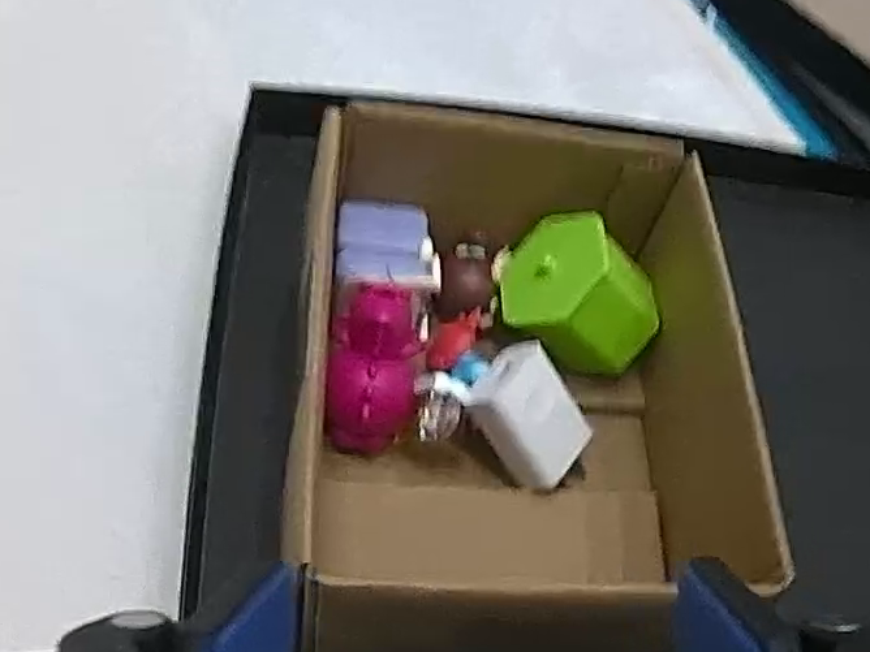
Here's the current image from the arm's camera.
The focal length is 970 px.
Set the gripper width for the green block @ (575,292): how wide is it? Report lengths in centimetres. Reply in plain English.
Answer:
The physical width of the green block @ (575,292) comes out to 7.3 cm.
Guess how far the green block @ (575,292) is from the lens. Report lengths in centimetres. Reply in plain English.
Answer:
The distance between the lens and the green block @ (575,292) is 40.5 cm.
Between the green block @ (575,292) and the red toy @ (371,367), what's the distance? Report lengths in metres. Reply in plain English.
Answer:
Going straight from the green block @ (575,292) to the red toy @ (371,367) covers 0.090 m.
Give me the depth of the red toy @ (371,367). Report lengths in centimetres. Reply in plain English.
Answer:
Relative to the camera, the red toy @ (371,367) sits at a depth of 38.6 cm.
